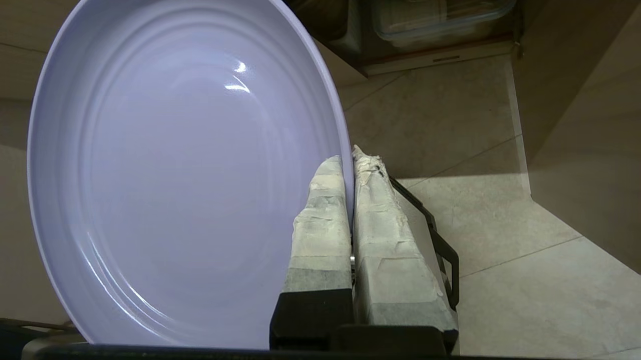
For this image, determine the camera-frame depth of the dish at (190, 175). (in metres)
approx. 0.168 m
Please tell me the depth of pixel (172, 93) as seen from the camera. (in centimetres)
approx. 16.5 cm
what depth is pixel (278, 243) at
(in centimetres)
approx. 15.2 cm
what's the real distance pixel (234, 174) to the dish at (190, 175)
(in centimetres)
approx. 2.6 cm
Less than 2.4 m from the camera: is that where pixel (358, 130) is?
yep
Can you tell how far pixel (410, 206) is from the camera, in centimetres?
approx. 83.5 cm
